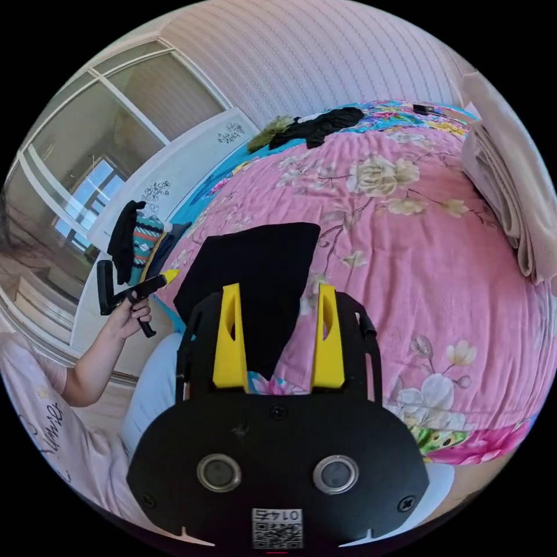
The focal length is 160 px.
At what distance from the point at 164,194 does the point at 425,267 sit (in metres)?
1.227

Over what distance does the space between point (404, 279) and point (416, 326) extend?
0.173ft

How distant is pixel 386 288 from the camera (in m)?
0.151

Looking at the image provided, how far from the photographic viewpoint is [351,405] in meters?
0.044

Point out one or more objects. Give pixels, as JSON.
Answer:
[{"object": "wardrobe", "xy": [104, 151]}, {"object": "glazed partition", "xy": [98, 133]}]

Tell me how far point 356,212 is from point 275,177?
305 millimetres

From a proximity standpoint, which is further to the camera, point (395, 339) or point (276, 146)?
point (276, 146)

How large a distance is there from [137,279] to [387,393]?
2.524 ft

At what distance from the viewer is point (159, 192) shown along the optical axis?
2.478 ft

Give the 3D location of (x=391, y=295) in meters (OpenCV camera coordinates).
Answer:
(0.115, 0.012, 0.144)

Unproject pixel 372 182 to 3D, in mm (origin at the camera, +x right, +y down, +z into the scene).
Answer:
(172, -188, 237)

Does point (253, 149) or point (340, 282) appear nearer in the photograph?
point (340, 282)

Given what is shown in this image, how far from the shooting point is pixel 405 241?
15.8 centimetres

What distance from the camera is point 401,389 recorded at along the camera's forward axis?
101 millimetres

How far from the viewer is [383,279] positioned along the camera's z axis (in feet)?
0.513

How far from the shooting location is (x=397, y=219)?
176mm

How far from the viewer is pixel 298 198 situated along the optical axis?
0.314 meters

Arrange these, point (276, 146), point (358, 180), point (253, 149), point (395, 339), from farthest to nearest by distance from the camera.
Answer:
point (253, 149)
point (276, 146)
point (358, 180)
point (395, 339)
